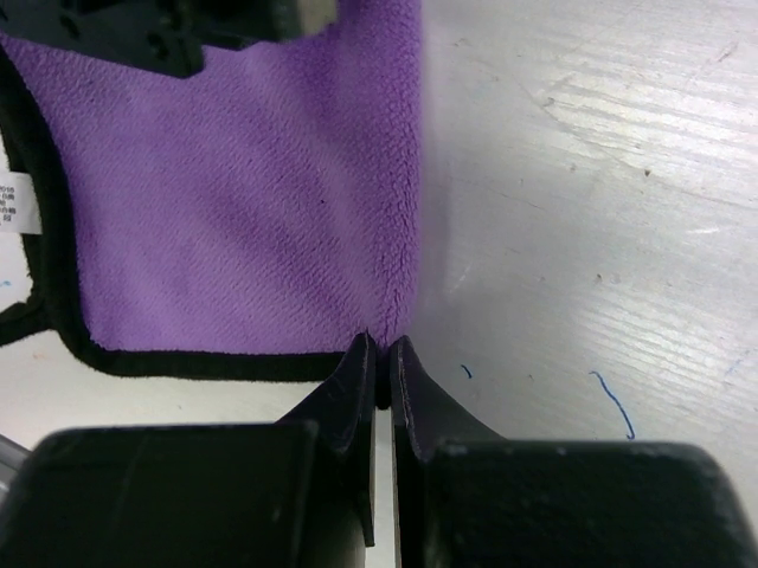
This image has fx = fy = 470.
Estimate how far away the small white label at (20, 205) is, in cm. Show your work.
Physical span ≈ 2.0 cm
Edges: (20, 173), (20, 232)
Apparent span = 232 - 173 = 59 px
Distance = focal length * physical span / apparent span = 470 * 2.0 / 59 = 15.9 cm
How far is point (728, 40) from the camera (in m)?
0.112
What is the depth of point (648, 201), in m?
0.125
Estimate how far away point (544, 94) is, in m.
0.126
